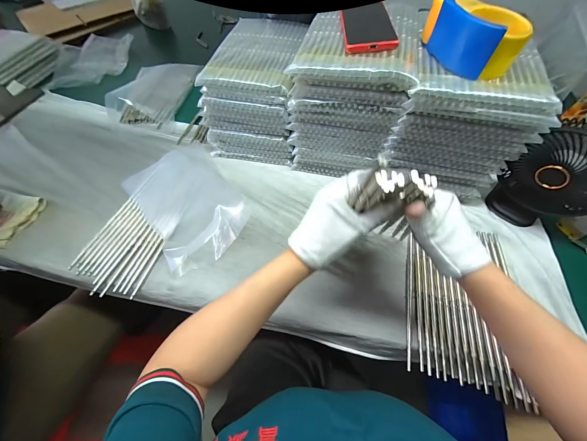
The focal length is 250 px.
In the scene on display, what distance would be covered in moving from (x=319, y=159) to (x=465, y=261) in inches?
13.51

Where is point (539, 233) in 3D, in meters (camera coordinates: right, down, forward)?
(0.447, 0.024, 0.463)

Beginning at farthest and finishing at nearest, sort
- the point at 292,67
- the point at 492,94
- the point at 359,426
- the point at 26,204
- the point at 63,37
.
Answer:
1. the point at 63,37
2. the point at 26,204
3. the point at 292,67
4. the point at 492,94
5. the point at 359,426

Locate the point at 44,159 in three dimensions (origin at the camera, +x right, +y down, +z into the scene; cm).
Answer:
(-54.4, -13.3, 55.5)

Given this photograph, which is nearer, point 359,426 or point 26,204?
point 359,426

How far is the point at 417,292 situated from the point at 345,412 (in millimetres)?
235

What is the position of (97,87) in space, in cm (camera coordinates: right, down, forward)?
(-57.8, -39.2, 74.9)

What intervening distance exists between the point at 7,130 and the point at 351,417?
93.9cm

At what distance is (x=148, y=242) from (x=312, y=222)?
339 mm

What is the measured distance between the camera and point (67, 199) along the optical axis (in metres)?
0.498

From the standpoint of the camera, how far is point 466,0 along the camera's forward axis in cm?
34.3

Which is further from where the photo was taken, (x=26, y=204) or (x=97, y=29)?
(x=97, y=29)

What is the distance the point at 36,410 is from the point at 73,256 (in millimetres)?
313

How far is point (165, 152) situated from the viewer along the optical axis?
588 millimetres

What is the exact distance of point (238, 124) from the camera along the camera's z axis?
521 mm

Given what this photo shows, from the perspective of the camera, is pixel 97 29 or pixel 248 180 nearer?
pixel 248 180

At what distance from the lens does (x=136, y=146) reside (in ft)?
1.933

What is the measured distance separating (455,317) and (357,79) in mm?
381

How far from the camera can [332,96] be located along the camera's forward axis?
1.330 feet

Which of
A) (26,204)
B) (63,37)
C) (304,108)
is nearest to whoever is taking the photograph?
(304,108)

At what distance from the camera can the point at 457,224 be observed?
25.3 centimetres

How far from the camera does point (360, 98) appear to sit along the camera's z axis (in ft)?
1.300

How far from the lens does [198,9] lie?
0.974 meters
